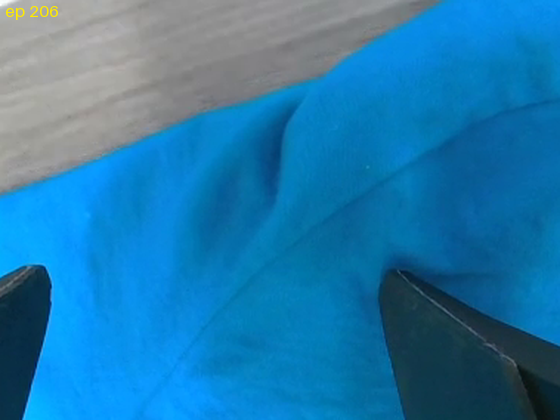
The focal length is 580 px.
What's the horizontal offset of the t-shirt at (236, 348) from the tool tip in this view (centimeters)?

Right by 0.7 cm.

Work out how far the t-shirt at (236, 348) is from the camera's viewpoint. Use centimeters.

Around 16.1 cm.

